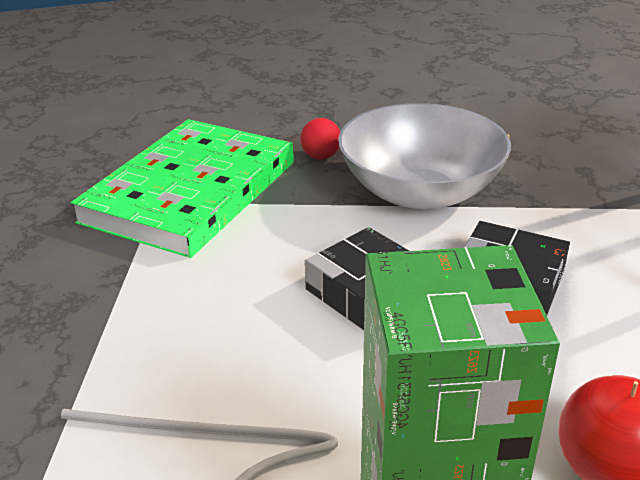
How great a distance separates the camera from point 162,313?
62.9cm

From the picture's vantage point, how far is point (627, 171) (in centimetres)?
80.3

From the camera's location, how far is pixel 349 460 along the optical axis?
506 millimetres

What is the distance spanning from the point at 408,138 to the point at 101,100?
390mm

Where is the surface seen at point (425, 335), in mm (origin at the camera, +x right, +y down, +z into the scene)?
(42, 38, 318)

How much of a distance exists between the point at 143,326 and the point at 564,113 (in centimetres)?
55.8

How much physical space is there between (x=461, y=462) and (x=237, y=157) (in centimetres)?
49.8

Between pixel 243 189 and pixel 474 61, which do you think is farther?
pixel 474 61

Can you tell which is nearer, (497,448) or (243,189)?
(497,448)

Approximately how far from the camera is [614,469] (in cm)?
44.8

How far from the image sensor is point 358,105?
0.940 m

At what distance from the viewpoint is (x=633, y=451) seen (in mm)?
443

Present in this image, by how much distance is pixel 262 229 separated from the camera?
0.725 meters

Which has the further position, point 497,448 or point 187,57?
point 187,57

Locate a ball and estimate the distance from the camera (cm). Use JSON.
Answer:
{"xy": [320, 138], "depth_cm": 80.4}

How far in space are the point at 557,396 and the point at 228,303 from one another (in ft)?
0.856

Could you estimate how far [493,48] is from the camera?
1084 mm

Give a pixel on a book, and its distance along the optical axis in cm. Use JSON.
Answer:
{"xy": [184, 187], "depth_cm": 74.4}

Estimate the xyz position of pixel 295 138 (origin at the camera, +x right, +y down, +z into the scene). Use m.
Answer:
(-0.027, -0.112, 0.873)
